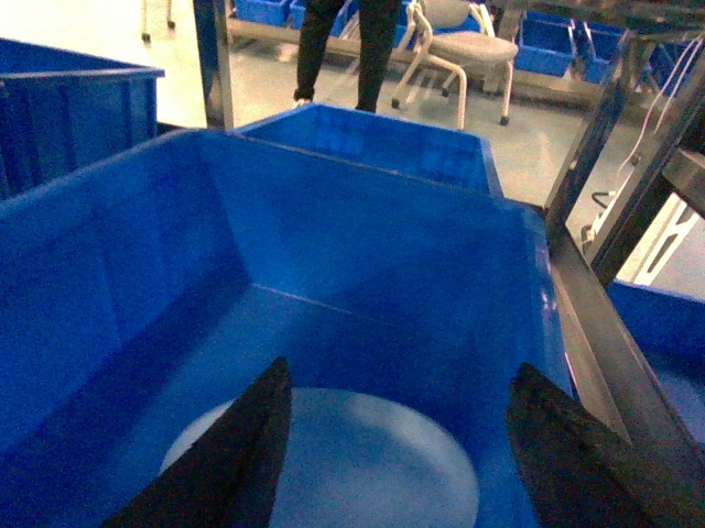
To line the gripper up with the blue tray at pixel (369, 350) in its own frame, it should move 0.1 inches left and 8.3 inches down.
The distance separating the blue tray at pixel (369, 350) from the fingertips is 13.2 inches.
